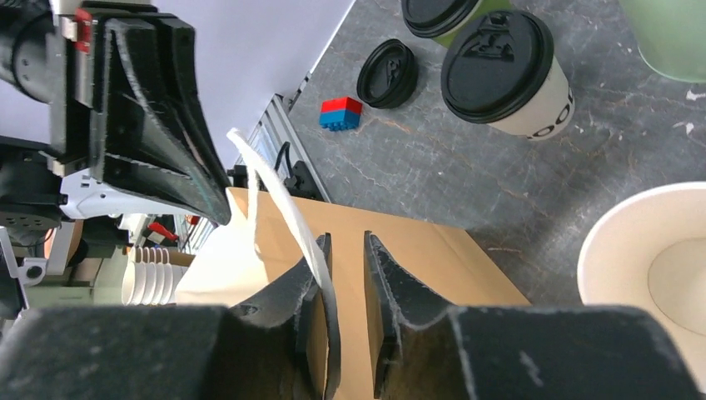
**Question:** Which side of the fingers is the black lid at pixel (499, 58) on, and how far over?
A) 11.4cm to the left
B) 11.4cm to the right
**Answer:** B) 11.4cm to the right

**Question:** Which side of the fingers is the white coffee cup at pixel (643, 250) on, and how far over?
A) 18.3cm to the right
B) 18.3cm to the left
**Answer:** A) 18.3cm to the right

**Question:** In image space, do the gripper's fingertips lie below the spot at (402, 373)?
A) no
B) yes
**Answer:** A) no

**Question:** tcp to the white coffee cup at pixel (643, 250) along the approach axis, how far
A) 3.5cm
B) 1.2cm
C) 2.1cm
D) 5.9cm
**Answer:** A) 3.5cm

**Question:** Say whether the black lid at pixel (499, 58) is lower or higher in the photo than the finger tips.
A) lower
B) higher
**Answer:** B) higher

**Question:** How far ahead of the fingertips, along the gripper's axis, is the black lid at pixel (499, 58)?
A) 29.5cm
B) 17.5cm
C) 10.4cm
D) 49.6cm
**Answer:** B) 17.5cm

